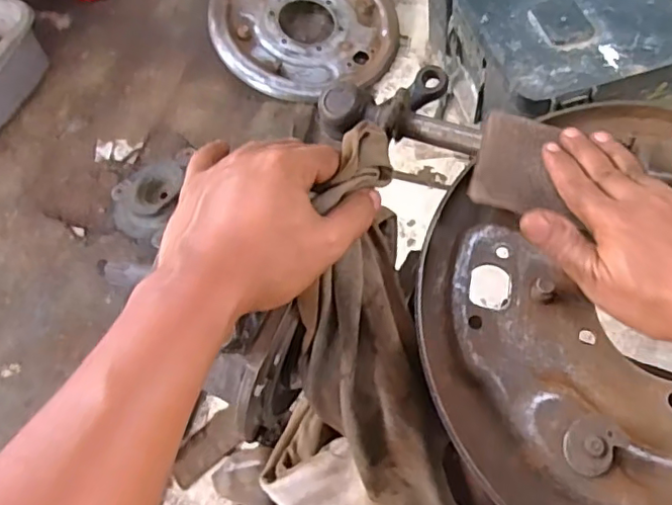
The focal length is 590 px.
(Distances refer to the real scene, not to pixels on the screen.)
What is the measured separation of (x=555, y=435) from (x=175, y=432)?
0.195 meters

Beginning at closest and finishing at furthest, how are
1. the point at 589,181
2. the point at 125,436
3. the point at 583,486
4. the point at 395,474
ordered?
the point at 125,436 → the point at 583,486 → the point at 589,181 → the point at 395,474

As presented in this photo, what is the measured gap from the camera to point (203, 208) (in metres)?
0.325

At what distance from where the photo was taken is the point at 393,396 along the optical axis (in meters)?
0.379

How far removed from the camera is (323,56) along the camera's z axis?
91.0 centimetres

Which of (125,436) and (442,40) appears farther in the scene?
(442,40)

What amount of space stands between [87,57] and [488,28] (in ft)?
2.243

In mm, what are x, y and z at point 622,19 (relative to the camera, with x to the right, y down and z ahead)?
(337, -272, 622)

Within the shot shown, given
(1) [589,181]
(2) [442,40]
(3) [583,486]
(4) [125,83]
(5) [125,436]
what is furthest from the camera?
(4) [125,83]

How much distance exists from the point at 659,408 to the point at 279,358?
8.88 inches

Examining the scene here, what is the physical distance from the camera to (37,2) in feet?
3.515

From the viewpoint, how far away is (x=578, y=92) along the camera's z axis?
598 mm

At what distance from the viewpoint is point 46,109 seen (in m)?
0.946

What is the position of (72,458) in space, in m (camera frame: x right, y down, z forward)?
(-0.098, 0.076, 0.251)

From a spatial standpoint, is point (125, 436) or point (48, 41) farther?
point (48, 41)

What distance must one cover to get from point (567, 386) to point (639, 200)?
4.52 inches

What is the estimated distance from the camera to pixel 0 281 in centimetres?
84.6

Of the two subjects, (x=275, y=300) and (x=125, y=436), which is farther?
(x=275, y=300)

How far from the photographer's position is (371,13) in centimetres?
93.2

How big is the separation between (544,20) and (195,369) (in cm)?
56.8

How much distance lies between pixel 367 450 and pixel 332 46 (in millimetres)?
688

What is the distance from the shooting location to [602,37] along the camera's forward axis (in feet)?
2.032

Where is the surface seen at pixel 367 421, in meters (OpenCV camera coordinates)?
(0.023, 0.106, 0.395)
